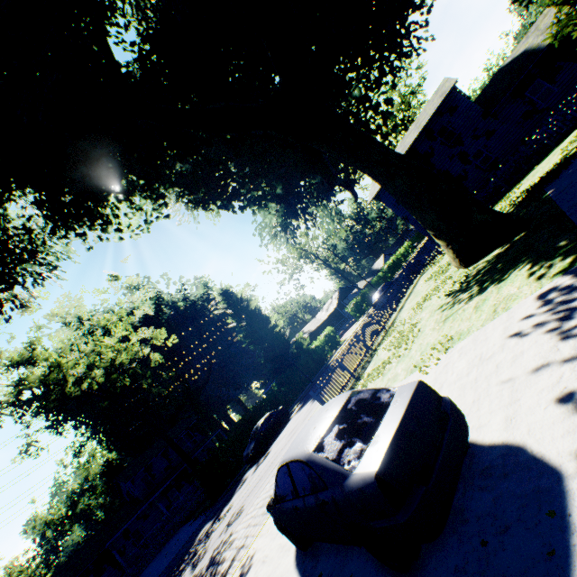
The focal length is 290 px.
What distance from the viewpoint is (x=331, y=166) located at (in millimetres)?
19047

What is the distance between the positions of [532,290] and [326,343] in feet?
108

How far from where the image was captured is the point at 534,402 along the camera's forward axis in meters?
3.66

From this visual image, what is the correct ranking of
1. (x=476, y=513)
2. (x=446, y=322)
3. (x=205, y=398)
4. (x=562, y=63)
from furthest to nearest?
(x=205, y=398), (x=562, y=63), (x=446, y=322), (x=476, y=513)

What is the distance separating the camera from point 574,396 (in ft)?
10.6

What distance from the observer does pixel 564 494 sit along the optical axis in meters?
2.57

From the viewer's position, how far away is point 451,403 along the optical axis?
3.88m

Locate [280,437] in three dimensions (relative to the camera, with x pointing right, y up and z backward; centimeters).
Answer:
(-52, -1017, -1967)

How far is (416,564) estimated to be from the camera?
3283 millimetres

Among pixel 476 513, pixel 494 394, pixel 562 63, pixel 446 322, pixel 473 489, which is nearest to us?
pixel 476 513

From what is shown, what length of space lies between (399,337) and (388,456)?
10.1m

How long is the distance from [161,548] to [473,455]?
127 feet

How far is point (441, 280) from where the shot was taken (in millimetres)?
14328

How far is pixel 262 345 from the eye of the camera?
41.1 meters

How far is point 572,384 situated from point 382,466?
2.46m

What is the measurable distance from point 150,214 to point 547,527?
15053 mm

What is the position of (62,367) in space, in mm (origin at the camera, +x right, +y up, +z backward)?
(-16806, -5870, -21469)

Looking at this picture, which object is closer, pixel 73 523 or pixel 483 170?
pixel 483 170

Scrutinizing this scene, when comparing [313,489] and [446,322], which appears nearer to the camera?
[313,489]

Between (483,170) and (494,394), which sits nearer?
(494,394)

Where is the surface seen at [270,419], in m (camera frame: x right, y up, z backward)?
(-1.39, -10.37, -22.81)

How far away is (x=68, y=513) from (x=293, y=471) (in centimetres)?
9503

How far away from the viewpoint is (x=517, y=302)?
610 centimetres
